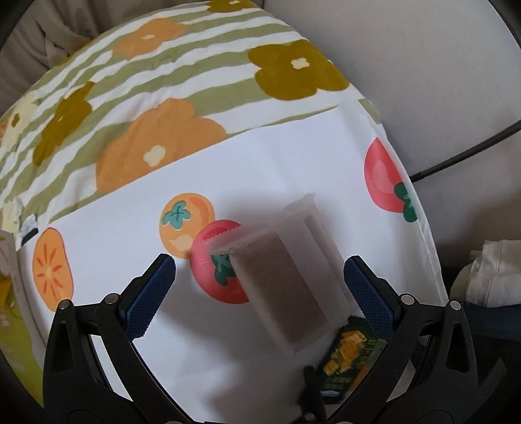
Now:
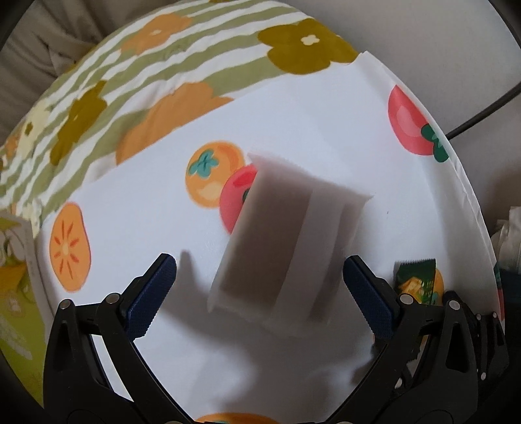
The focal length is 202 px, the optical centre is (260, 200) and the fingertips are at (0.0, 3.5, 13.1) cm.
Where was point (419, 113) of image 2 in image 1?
[395, 168]
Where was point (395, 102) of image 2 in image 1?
[372, 156]
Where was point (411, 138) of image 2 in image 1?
[383, 194]
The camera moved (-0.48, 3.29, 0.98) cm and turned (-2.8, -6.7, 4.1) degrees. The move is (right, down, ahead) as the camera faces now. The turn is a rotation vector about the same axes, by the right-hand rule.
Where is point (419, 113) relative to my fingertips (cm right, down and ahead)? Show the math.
Same point in image 1: (395, 168)
Lens distortion: too large to triangulate
Depth ≈ 12.3 cm
Right of the camera ≈ 14.0 cm
Down from the camera ≈ -7.7 cm
Offset = (right, down, depth) − fingertips = (14.0, -7.7, 12.3) − (0.0, 3.5, 13.1) = (14.0, -11.2, -0.8) cm
Would the fingertips close on that exact spot? no
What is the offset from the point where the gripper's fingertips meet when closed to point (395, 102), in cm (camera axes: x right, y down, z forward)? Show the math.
Same point in image 1: (372, 156)
Lens distortion: too large to triangulate
Depth ≈ 13.9 cm
Right of the camera ≈ 12.5 cm
Down from the camera ≈ -9.0 cm
Offset = (right, down, depth) − fingertips = (12.5, -9.0, 13.9) − (0.0, 3.5, 13.1) = (12.5, -12.5, 0.8) cm
Would the fingertips close on that exact spot? no
